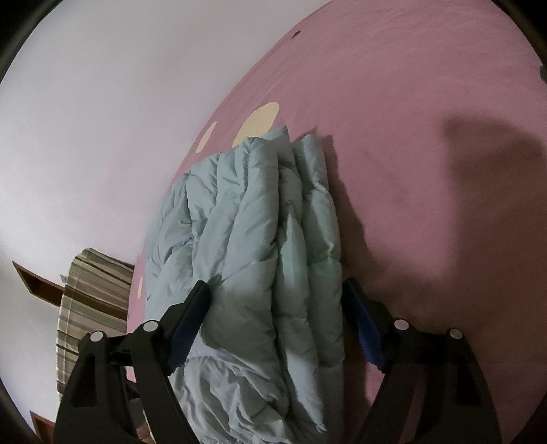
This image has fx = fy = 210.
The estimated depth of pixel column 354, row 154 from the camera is 117 mm.
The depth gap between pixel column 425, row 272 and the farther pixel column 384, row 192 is 25 mm.
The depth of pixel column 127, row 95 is 434 mm.
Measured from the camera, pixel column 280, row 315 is 91 mm away.
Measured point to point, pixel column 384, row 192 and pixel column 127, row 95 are 734 mm apart.
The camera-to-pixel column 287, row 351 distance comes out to 83 mm.
